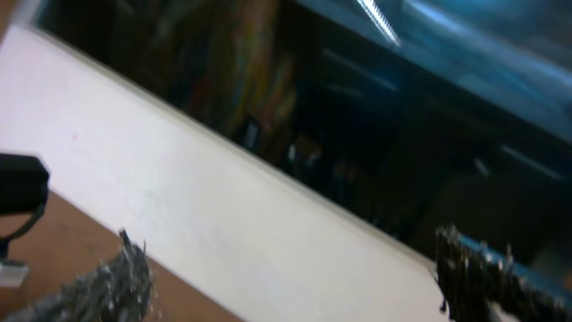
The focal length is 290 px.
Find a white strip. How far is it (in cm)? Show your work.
Position in the image: (266, 247)
Opposite edges: (171, 270), (242, 151)
Size in pixels = sqrt((242 - 171)^2 + (270 - 151)^2) = 139 px
Actual size ≈ 37.0 cm
Depth = focal length * actual size / size in pixels = 290 * 37.0 / 139 = 77.2 cm
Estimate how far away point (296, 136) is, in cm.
78.7
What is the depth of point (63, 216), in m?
0.735
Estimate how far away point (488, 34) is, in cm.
72.5
